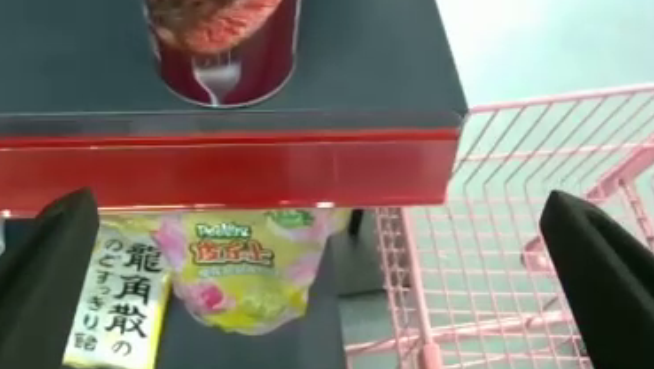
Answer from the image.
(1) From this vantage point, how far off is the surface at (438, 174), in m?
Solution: 0.28 metres.
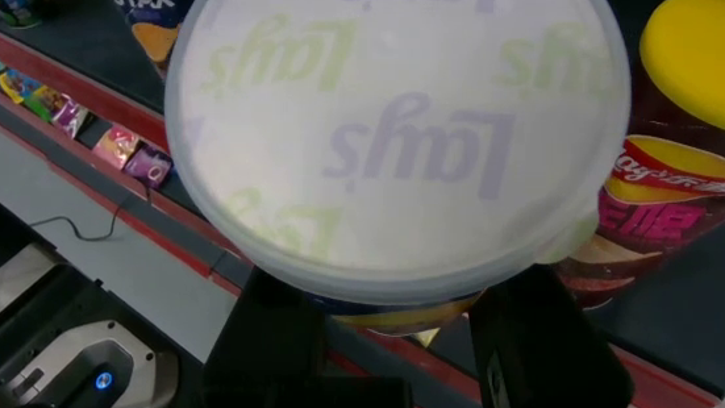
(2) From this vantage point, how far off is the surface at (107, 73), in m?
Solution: 0.50 metres.
